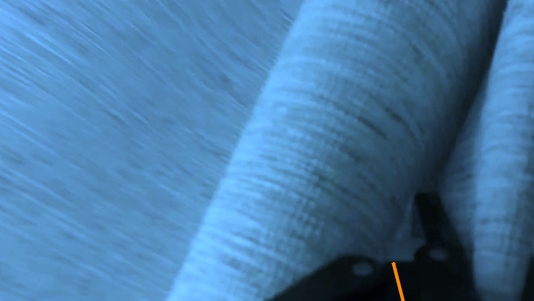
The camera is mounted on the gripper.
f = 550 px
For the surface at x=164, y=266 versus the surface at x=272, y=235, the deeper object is the surface at x=164, y=266.
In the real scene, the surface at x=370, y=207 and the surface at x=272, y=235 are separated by 2.7 cm, point to point.
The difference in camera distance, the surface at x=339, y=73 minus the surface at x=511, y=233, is 2.7 cm.
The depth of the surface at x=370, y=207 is 14.2 cm.
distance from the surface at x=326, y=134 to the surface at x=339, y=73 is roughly 1.8 cm
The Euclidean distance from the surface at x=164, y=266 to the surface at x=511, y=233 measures 18.7 cm.
